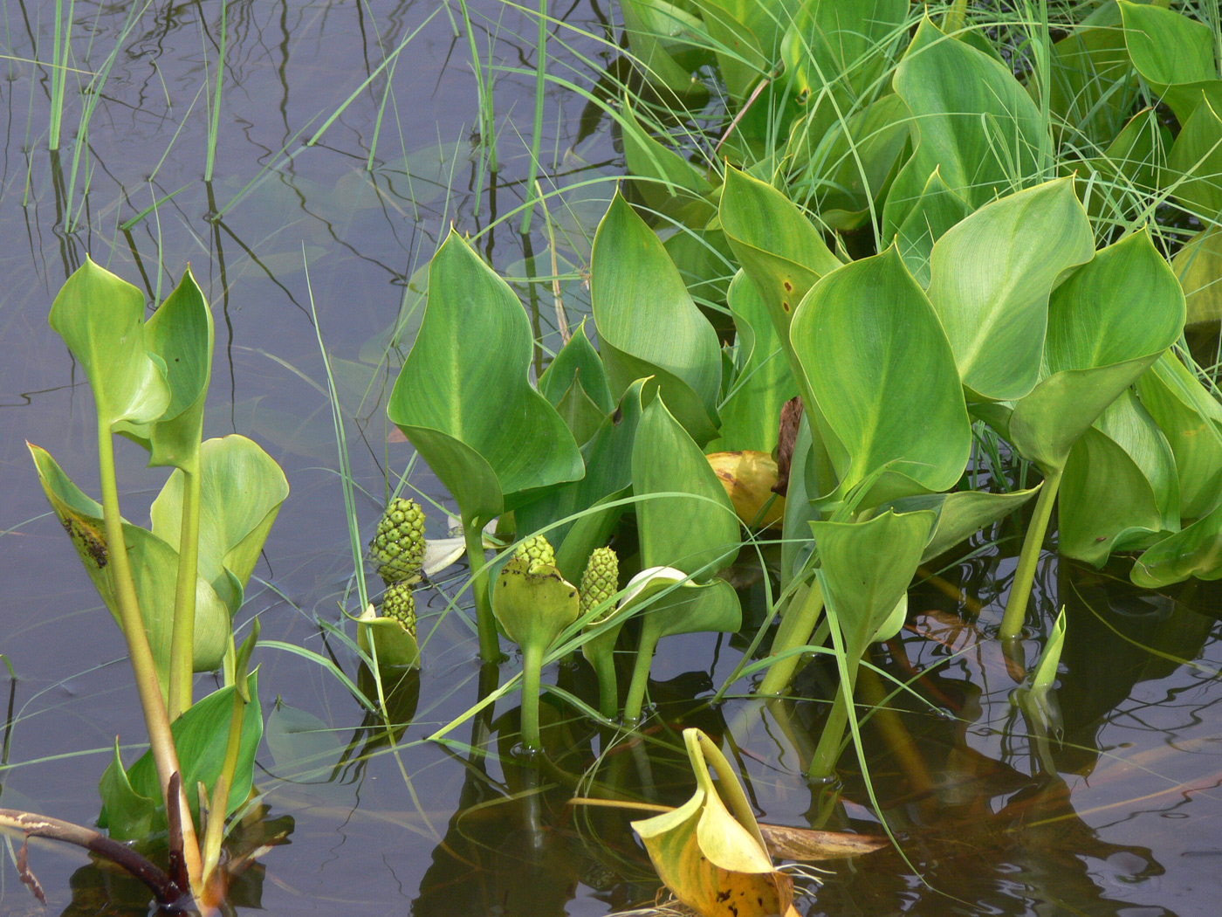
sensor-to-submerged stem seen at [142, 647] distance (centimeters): 48.9
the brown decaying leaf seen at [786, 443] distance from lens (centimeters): 60.6
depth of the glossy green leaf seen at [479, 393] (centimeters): 56.1
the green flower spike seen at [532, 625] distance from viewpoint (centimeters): 52.1
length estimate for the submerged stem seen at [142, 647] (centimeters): 13.6
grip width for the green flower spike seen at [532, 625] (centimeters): 2.2
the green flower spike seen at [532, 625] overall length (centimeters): 6.4
